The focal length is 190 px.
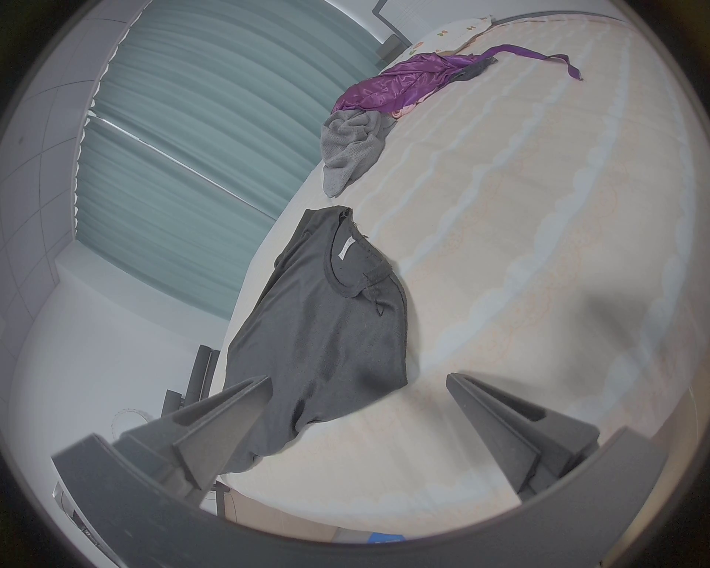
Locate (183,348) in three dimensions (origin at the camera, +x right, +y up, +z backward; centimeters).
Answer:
(-196.2, -73.7, -167.8)

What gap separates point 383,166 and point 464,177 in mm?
178

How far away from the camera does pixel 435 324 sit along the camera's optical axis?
0.12 metres

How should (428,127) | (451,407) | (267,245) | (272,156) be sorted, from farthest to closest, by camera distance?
(272,156)
(267,245)
(428,127)
(451,407)

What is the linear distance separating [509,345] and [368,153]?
0.36 m

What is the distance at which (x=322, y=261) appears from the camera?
11.54 inches

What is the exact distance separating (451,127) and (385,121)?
24.1 centimetres

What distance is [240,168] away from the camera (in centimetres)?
126.8

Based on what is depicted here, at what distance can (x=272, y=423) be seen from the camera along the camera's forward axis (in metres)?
0.20

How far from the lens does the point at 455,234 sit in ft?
0.44

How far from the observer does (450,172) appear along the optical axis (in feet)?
0.54

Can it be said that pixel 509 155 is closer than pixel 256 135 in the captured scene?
Yes

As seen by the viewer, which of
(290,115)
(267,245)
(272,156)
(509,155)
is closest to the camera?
(509,155)

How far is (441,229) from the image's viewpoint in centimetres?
14.8

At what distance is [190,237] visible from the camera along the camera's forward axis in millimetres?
1513

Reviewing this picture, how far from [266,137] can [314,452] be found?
1.76m

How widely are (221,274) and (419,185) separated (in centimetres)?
228.1

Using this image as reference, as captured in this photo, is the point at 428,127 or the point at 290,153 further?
the point at 290,153

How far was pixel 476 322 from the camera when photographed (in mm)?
99

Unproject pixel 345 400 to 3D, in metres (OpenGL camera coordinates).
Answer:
(-0.008, -0.094, -0.139)

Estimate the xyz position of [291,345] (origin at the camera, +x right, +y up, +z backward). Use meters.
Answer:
(-0.088, -0.085, -0.251)

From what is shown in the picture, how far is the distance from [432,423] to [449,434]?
1.2 centimetres

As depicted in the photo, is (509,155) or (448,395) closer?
(448,395)
